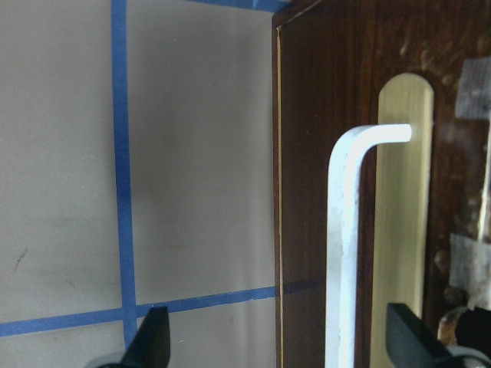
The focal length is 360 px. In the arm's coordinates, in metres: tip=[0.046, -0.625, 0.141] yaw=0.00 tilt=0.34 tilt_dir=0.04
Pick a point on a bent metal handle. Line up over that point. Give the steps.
Bent metal handle: pixel (350, 149)
Where the gripper would land: (207, 241)
Offset right in the picture ≈ 0.023 m
Offset up in the picture ≈ 0.072 m
Picture right, in the arm's axes = (cos(yaw), sin(yaw)) = (cos(0.00), sin(0.00)) = (1.000, 0.000)
Picture up, in the arm's axes = (-sin(yaw), cos(yaw)) = (0.000, 1.000)
Move = offset right × picture right + offset up × picture up = 0.023 × (1.000, 0.000) + 0.072 × (0.000, 1.000) = (0.023, 0.072) m
Goal = tip + move = (0.046, -0.625) + (0.023, 0.072) = (0.069, -0.553) m
Length of the move = √(0.023² + 0.072²) = 0.076 m
Lined up already (within 0.02 m)? 0.076 ≥ 0.02, so no
